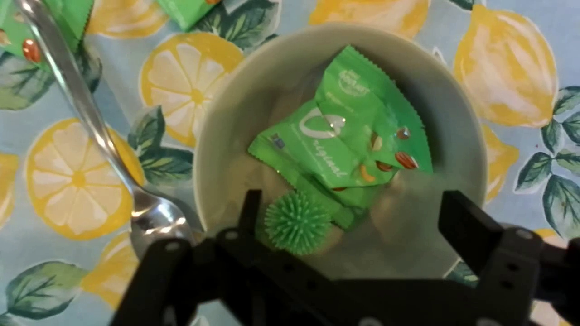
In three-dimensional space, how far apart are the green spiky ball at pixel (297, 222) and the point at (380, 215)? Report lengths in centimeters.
5.9 centimeters

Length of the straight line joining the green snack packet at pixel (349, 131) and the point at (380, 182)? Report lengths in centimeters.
4.0 centimeters

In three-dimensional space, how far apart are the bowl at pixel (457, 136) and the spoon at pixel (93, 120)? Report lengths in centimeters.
21.6 centimeters

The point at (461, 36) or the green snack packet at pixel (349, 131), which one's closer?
The green snack packet at pixel (349, 131)

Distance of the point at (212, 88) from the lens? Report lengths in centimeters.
22.0 centimeters

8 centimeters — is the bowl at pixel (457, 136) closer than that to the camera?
Nope

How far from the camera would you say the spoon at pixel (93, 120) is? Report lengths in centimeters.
20.7 centimeters

